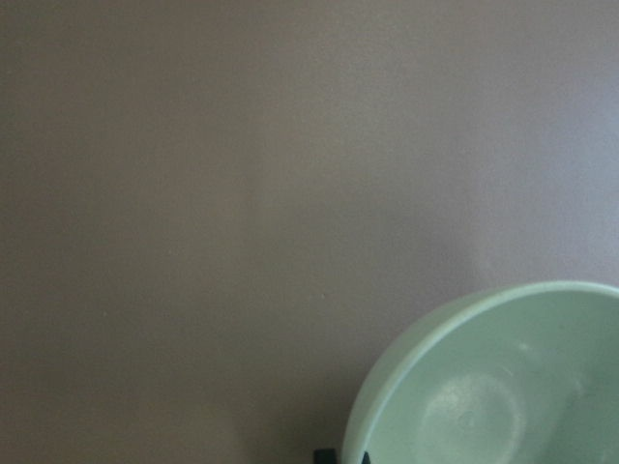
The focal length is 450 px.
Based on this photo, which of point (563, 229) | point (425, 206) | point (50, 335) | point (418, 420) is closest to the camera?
point (50, 335)

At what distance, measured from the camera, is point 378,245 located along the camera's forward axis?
0.691ft

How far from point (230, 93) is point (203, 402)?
0.435ft

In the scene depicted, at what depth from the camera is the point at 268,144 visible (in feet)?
0.666

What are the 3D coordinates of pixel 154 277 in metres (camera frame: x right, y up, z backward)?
(-0.063, -0.017, -0.182)

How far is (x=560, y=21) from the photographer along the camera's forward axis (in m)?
0.263

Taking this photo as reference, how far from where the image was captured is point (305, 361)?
19.4 cm

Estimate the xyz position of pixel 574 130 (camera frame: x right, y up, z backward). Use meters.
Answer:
(0.149, 0.059, -0.254)

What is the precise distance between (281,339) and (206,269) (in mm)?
44

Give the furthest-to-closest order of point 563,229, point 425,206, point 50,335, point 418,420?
point 563,229
point 425,206
point 418,420
point 50,335

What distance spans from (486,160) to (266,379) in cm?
15.5

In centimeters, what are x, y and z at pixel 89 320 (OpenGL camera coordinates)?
(-8.5, -3.3, -17.3)

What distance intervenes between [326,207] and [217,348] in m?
0.078

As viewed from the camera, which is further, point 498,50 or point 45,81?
point 498,50

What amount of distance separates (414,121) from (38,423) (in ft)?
0.678

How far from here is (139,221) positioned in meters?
0.183

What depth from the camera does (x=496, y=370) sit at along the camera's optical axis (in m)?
0.196

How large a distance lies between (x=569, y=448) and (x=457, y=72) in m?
0.187

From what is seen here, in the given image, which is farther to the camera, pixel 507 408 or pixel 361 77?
pixel 361 77

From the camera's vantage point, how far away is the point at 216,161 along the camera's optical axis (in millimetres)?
195

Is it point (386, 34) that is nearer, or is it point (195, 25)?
point (195, 25)

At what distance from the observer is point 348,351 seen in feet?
0.654

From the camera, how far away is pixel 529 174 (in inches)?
9.47
